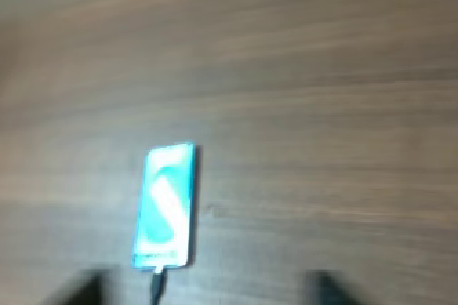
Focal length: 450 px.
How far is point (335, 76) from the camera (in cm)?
50.1
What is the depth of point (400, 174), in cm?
41.9
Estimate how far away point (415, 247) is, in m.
0.384
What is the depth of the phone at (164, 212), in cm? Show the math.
Actual span ≈ 14.5 cm
Opposite edges: (161, 268), (169, 146)
Span in the image = √((169 − 161)² + (268 − 146)²) = 122 px
Distance = focal length × actual span / span in the image = 450 × 14.5 / 122 = 53.5 cm
